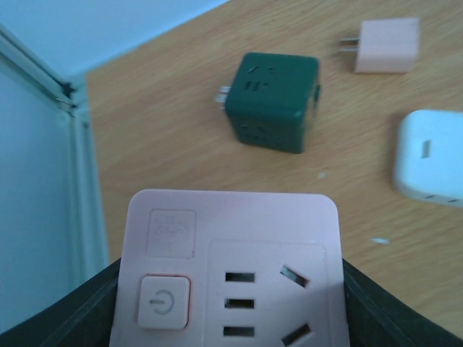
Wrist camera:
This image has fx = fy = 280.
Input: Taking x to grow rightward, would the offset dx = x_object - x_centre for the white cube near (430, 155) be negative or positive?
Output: positive
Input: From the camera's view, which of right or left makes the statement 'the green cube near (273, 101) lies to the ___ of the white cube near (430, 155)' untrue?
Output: right
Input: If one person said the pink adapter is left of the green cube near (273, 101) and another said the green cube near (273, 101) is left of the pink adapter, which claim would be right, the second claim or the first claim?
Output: the second claim
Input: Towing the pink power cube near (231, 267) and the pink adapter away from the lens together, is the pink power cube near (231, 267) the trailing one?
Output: yes
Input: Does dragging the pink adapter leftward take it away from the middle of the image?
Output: no
